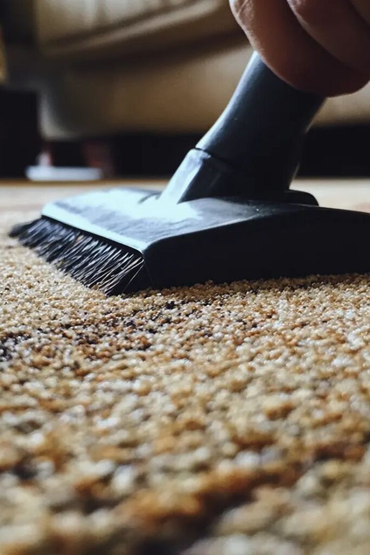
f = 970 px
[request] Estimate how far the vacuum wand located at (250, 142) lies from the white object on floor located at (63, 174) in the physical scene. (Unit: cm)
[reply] 141.1 centimetres
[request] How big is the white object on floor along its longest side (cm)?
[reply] 14.5 centimetres
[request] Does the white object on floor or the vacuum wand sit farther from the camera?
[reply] the white object on floor
